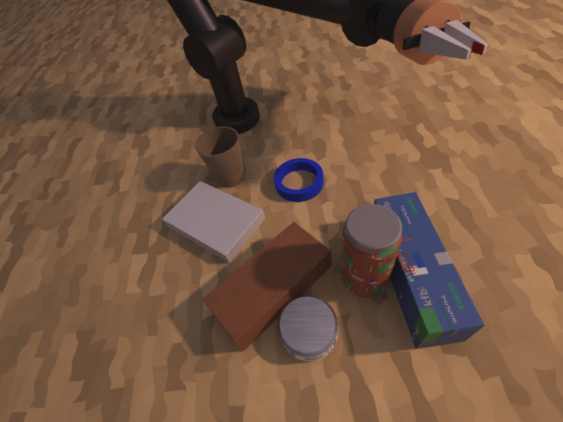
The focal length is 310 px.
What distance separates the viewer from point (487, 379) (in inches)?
15.20

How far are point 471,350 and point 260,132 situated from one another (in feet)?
1.963

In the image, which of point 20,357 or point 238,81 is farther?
point 238,81

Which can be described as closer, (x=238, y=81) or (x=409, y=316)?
(x=409, y=316)

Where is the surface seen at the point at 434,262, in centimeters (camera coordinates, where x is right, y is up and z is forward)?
(20.7, -7.0, 41.3)

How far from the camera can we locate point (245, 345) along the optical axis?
0.442 meters

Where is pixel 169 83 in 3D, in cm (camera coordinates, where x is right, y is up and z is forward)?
(-35.8, 40.8, 97.4)

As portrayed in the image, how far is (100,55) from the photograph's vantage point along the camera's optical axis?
1.185m

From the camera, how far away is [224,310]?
1.426 feet

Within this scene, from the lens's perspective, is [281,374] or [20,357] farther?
[20,357]

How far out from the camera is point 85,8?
62.54 inches

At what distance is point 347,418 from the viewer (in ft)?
1.254

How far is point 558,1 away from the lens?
93.5 centimetres

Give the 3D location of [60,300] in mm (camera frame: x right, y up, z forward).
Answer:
(-395, -160, 546)

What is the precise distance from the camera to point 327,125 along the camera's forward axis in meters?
0.734

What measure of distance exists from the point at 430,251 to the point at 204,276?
36.3 centimetres

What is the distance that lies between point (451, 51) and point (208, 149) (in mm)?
449

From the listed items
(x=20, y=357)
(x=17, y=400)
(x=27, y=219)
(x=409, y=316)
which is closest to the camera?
(x=409, y=316)

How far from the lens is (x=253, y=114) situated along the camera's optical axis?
0.749 m

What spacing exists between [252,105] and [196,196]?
0.987ft

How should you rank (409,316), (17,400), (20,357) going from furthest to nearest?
1. (20,357)
2. (17,400)
3. (409,316)

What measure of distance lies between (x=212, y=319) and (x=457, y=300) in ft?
1.150

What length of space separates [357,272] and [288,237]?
13.0cm
